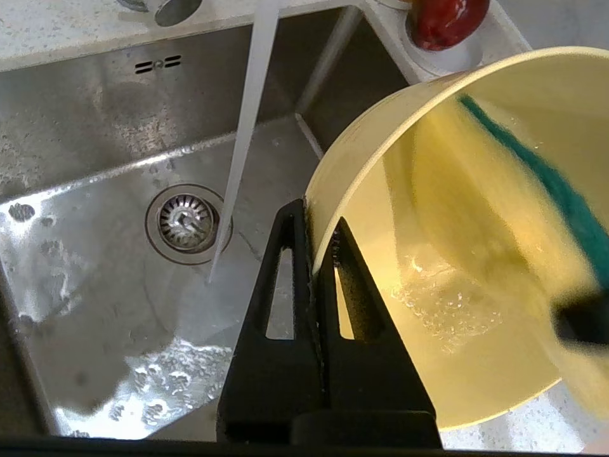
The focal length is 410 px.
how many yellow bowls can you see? There is one yellow bowl.
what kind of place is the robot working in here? at a stainless steel sink
The round drain strainer seen at <185, 223> and the spot at pixel <63, 25>: distance (m)? Just the number. 0.268
Which has more distance from the camera: the spot at pixel <439, 363> or the spot at pixel <12, 244>? spot at pixel <12, 244>
Tell me how far into the scene the spot at pixel <179, 348> sits, measured from the camera. Report lengths in m. Just the number. 0.501
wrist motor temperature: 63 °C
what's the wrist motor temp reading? The wrist motor is reading 63 °C.
Give me the range from the camera to the round drain strainer seen at <185, 223>. Report lengths in m. Just the number. 0.553
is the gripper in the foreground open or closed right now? closed on the bowl's rim
